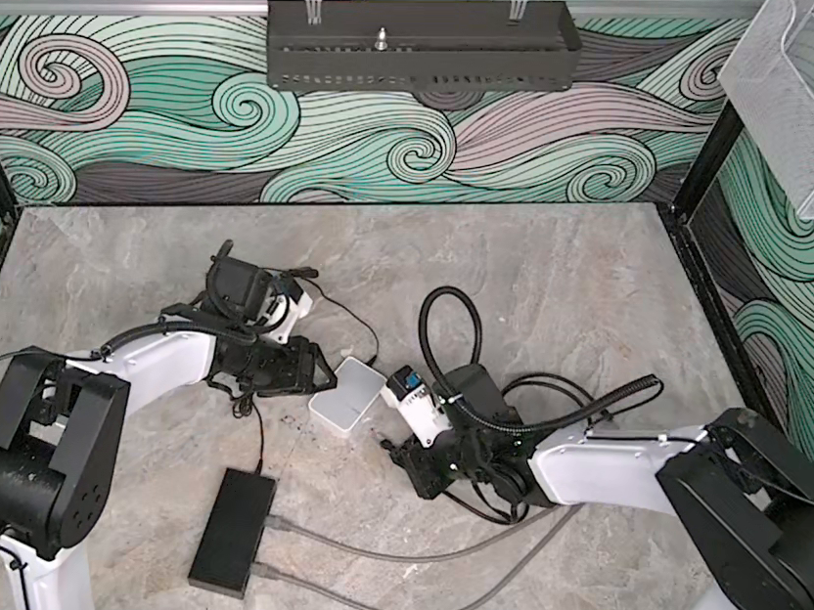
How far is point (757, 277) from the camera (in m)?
1.096
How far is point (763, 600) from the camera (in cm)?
47.1
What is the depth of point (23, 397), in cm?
52.5
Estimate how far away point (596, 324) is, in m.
1.099
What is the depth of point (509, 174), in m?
1.250
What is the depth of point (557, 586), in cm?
84.1
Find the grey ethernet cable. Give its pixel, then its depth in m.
(280, 523), 0.873 m
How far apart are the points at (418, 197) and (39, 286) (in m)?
0.664
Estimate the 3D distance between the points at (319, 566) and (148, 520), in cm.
22.1
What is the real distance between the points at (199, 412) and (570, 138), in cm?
75.5
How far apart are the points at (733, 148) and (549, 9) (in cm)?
43.8
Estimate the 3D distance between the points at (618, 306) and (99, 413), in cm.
87.2
